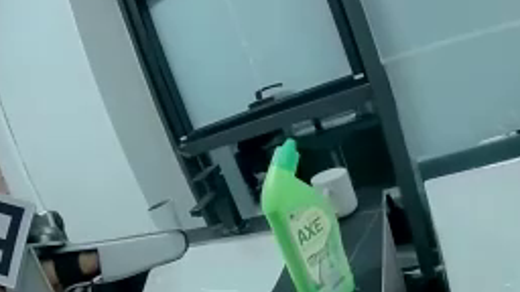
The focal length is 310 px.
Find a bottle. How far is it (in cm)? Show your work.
Pixel: (309, 238)
Edges: (277, 240), (336, 216)
Apparent size = sqrt((336 - 277)^2 + (240 - 216)^2) = 64 px
Physical size ≈ 8.3 cm
Depth = focal length * physical size / apparent size = 310 * 8.3 / 64 = 40.2 cm
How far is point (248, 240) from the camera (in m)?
0.73
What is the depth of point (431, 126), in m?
1.14
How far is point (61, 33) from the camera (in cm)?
101.5
